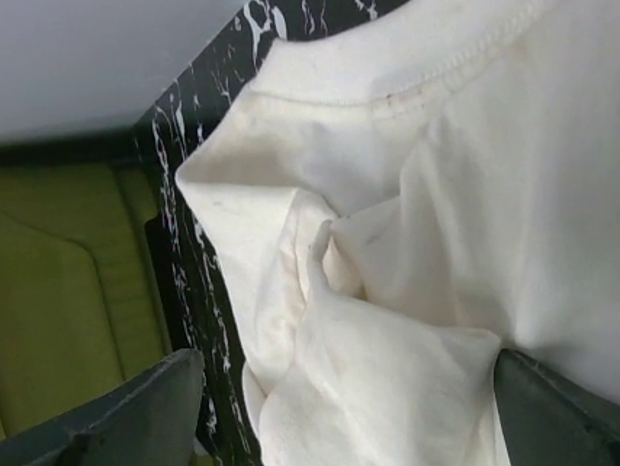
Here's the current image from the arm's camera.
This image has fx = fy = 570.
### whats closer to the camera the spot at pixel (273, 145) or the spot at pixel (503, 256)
spot at pixel (503, 256)

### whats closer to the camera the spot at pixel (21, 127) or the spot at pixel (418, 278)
spot at pixel (418, 278)

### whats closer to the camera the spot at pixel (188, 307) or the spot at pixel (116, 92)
spot at pixel (116, 92)

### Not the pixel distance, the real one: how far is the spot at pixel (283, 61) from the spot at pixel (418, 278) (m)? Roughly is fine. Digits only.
0.10

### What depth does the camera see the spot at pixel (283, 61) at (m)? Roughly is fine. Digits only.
0.21

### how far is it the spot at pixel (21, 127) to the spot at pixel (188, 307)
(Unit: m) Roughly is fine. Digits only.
0.19

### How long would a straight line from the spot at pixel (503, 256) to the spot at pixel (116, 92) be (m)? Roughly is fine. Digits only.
0.33

